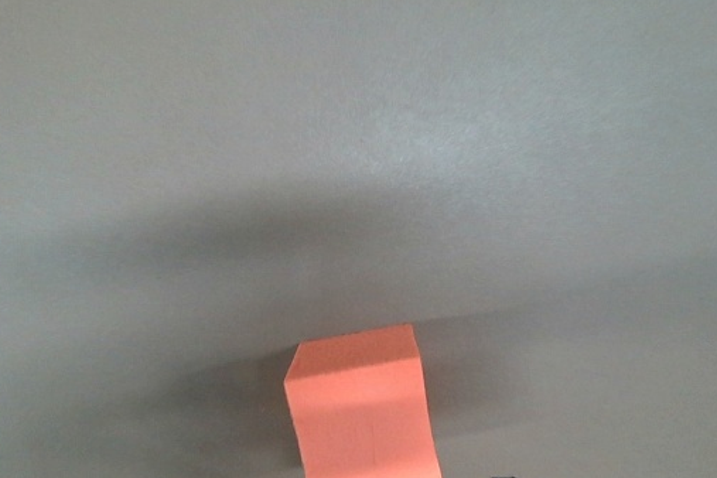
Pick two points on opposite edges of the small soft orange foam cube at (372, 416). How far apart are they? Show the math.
True span: about 5.7 cm
Endpoints: (295, 431), (426, 407)
Span in pixels = sqrt((426 - 295)^2 + (431 - 407)^2) = 133 px
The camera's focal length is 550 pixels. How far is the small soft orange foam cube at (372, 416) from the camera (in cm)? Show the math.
Distance from the camera = focal length * true span / span in pixels = 550 * 5.7 / 133 = 23.6 cm
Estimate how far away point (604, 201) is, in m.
0.28
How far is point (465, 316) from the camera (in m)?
0.28
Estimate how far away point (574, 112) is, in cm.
26.7
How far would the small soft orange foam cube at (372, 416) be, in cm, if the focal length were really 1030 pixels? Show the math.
Distance from the camera = focal length * true span / span in pixels = 1030 * 5.7 / 133 = 44.1 cm
